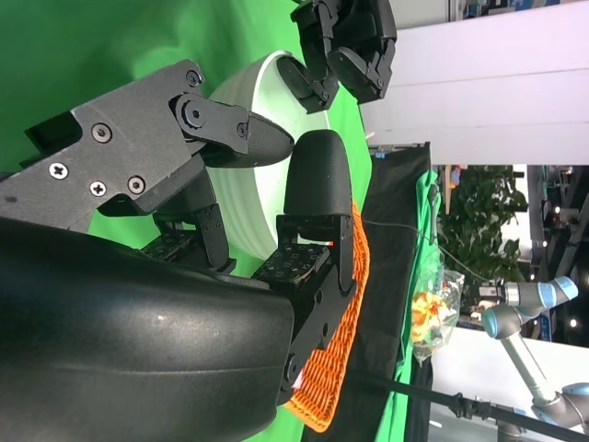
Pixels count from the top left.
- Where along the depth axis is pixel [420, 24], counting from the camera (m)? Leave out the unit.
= 2.225
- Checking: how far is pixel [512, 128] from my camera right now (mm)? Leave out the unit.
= 2545
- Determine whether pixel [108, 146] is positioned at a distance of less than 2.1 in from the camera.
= no
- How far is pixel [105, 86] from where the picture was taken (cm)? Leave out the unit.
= 25.4
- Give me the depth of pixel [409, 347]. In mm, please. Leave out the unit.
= 1019
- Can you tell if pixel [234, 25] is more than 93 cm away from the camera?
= no
